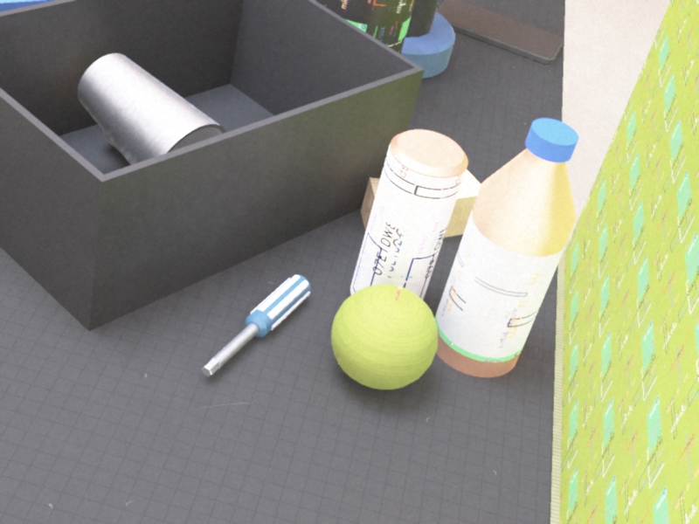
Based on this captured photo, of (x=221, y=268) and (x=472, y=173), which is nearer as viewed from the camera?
(x=221, y=268)

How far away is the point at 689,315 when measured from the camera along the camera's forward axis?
1406 mm

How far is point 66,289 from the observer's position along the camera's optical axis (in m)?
0.71

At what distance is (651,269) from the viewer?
5.420ft

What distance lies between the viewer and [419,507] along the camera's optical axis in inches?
25.80

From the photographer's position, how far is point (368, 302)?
0.70m

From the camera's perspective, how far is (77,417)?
0.66 metres

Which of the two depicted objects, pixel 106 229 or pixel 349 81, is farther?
pixel 349 81

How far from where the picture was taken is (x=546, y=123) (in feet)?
2.23

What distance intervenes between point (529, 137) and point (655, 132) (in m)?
1.27

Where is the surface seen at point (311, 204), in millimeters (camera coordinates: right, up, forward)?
(-29, 43, 827)

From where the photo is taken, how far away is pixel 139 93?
75.3 centimetres

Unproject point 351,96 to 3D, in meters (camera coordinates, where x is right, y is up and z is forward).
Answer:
(0.002, 0.119, 0.784)

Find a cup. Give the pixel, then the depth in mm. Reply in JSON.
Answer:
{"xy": [141, 110], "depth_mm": 746}

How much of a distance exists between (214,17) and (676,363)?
794 mm

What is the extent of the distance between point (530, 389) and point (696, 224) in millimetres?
816

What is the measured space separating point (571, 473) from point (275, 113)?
41.26 inches

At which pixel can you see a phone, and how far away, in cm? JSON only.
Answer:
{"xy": [501, 31], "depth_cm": 119.1}

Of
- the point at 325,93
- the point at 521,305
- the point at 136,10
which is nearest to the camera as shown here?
the point at 521,305
